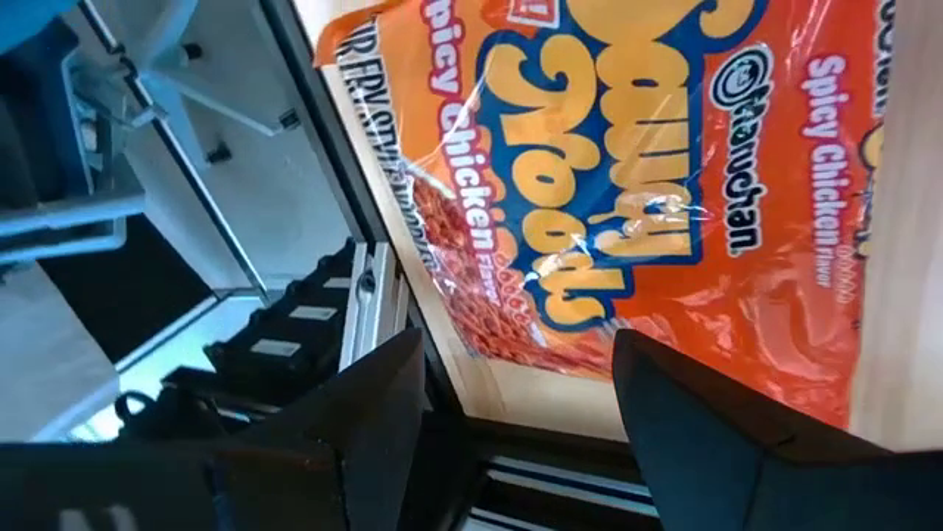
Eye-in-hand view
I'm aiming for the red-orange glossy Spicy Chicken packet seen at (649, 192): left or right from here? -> Right
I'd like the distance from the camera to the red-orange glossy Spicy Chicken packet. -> 10.0 centimeters
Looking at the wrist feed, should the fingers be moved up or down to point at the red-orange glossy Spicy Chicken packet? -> Up
